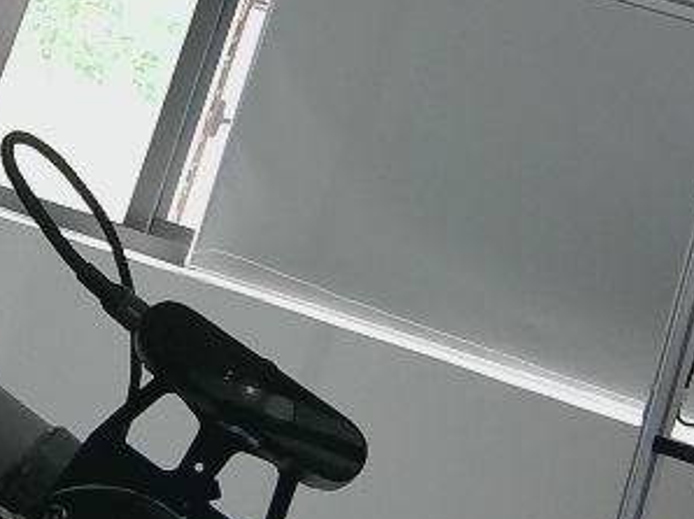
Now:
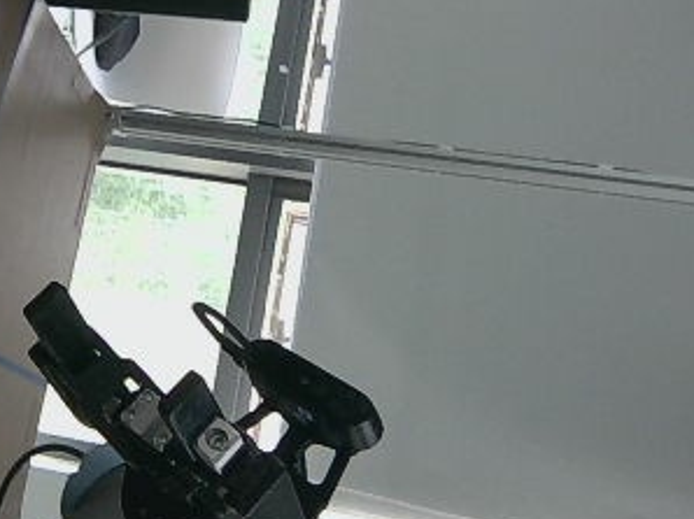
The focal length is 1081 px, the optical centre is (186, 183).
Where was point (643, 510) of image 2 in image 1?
[541, 328]
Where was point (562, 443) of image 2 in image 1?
[477, 255]
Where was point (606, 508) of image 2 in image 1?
[506, 321]
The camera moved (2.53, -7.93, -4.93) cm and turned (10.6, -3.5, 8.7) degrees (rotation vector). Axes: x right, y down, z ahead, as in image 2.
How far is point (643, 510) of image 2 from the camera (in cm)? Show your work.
Same point in image 1: (541, 328)
Lens distortion: small
Corrected for the turn = (541, 328) rotated by (-10.6, 3.5, -8.7) degrees = (666, 479)
Parallax in y = 479 − 510 = -31 px
Pixels from centre = 479 − 183 = 296 px
Depth = (focal length × move down − pixels from centre × move ahead) ÷ parallax = (1081 × (-7.93) − 296 × (-4.93)) ÷ (-31) = (-8572.33 − (-1459.28)) ÷ (-31) = -7113.05 ÷ (-31) = 229.5 cm
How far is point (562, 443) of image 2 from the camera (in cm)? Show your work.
Same point in image 1: (477, 255)
Lens distortion: small
Corrected for the turn = (477, 255) rotated by (-10.6, 3.5, -8.7) degrees = (581, 411)
Parallax in y = 411 − 443 = -32 px
Pixels from centre = 411 − 183 = 228 px
Depth = (focal length × move down − pixels from centre × move ahead) ÷ parallax = (1081 × (-7.93) − 228 × (-4.93)) ÷ (-32) = (-8572.33 − (-1124.04)) ÷ (-32) = -7448.29 ÷ (-32) = 232.8 cm
